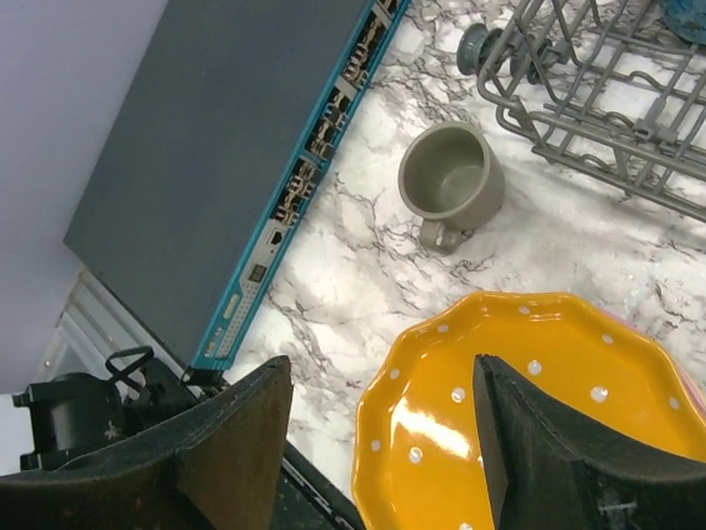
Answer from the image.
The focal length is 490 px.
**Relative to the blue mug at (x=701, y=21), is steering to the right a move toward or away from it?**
toward

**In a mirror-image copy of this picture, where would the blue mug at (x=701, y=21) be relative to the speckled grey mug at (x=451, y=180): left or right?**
left

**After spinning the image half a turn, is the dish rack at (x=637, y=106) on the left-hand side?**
yes

